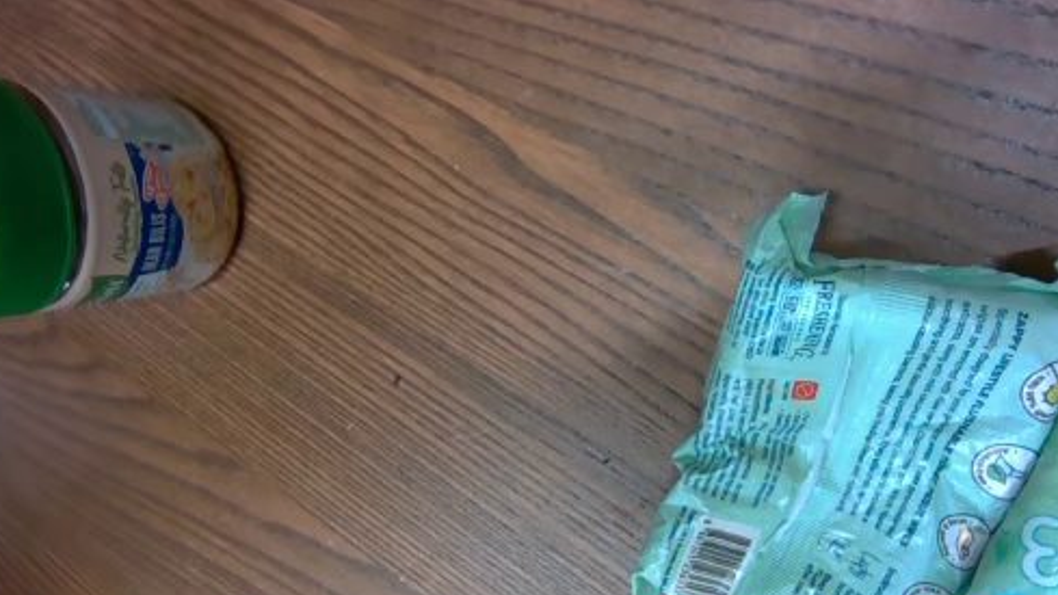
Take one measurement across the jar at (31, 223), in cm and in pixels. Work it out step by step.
Real size ≈ 6.2 cm
Edge pixels: (23, 313), (45, 89)
Apparent size = √((45 − 23)² + (313 − 89)²) = 225 px
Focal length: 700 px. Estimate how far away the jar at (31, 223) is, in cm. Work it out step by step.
Distance = focal length × real size / apparent size = 700 × 6.2 / 225 = 19.3 cm
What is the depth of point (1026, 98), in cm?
14.9
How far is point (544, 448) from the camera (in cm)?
21.9
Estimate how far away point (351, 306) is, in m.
0.236
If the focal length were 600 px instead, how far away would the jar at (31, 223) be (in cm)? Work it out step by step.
Distance = focal length × real size / apparent size = 600 × 6.2 / 225 = 16.5 cm
